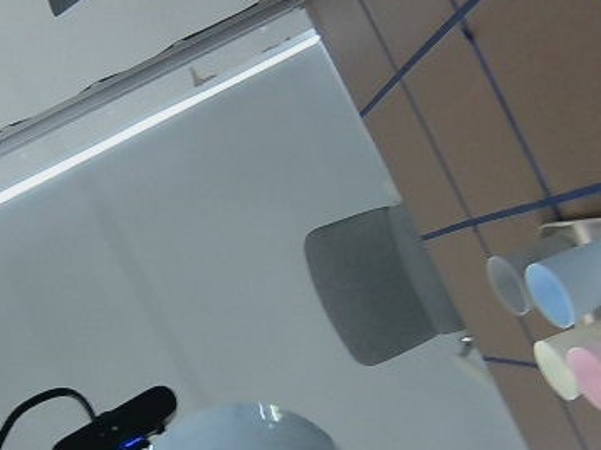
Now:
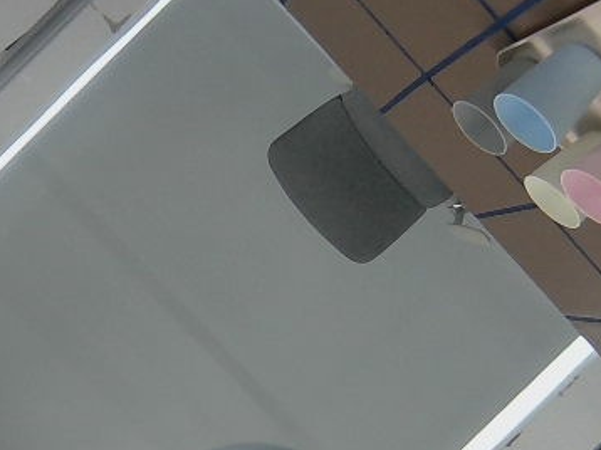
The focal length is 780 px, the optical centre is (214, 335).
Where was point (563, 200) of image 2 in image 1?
[565, 372]
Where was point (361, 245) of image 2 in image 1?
[368, 349]
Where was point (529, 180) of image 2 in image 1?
[539, 345]
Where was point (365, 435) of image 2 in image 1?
out of view
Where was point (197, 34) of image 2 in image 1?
[272, 110]
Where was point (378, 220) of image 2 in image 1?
[390, 331]
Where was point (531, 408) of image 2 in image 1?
out of view
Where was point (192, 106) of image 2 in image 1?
[248, 174]
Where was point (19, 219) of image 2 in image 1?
[56, 228]
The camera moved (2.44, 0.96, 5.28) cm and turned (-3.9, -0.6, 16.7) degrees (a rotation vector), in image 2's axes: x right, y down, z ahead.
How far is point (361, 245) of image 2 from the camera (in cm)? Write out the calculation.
In image 1: (368, 349)
Lens distortion: small
Corrected for the turn = (368, 349) rotated by (3.9, 0.6, -16.7) degrees = (367, 250)
Shift in x = 367 - 361 = 6 px, too small to triangulate
Depth ≈ 211.6 cm
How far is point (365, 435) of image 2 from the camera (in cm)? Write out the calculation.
In image 1: out of view, so can't triangulate
Depth ≈ 244.2 cm
